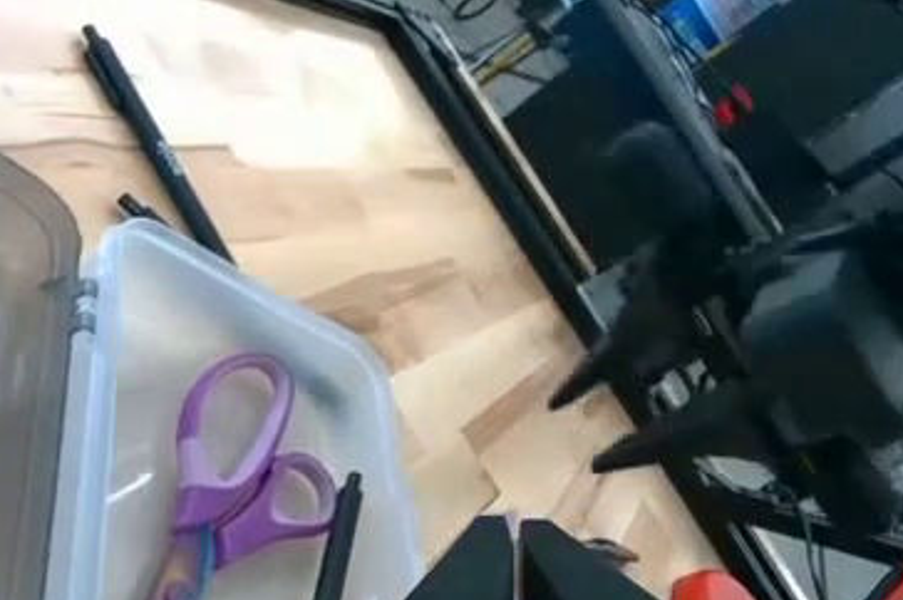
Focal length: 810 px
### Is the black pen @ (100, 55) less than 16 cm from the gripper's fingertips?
nope

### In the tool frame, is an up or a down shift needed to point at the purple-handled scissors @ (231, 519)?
down

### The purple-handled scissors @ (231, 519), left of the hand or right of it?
left

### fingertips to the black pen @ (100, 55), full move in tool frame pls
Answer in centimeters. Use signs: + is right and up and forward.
-16.2, 8.4, 28.8

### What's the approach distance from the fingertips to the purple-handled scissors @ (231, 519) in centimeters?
14.8

